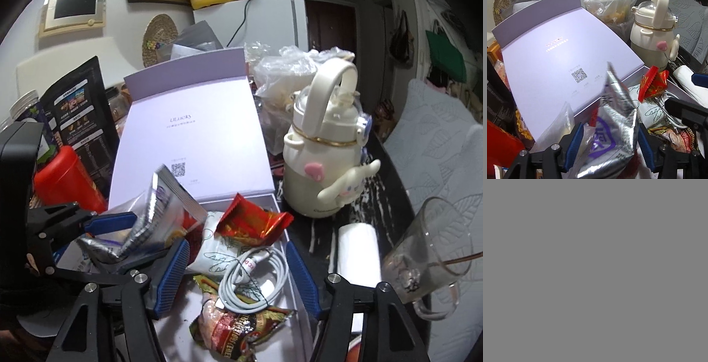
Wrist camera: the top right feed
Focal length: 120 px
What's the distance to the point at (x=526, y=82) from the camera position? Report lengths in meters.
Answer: Maybe 0.161 meters.
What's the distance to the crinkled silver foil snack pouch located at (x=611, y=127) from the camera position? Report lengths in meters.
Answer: Maybe 0.094 meters.
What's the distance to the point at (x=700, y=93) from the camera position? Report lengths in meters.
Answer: Maybe 0.167 meters.
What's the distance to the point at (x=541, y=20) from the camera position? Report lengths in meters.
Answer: Maybe 0.204 meters.
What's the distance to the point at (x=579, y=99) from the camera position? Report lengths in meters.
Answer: Maybe 0.162 meters.
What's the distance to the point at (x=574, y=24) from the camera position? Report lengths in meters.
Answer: Maybe 0.211 meters.
